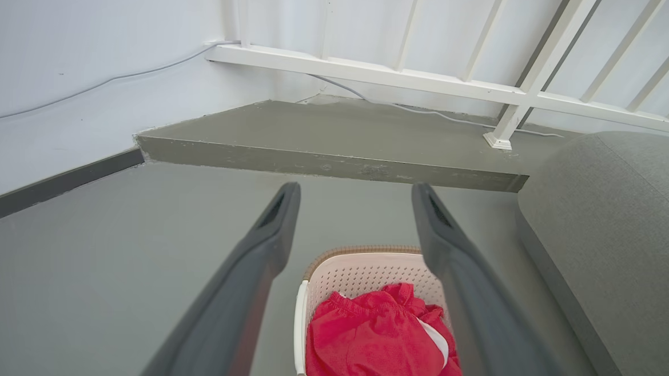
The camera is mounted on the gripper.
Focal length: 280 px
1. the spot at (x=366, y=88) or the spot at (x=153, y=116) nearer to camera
the spot at (x=153, y=116)
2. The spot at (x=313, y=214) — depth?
about 25.8 inches
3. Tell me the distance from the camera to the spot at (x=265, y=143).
about 27.5 inches
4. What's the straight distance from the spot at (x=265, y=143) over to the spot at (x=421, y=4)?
about 19.1 inches
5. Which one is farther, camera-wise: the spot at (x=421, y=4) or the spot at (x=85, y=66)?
the spot at (x=421, y=4)
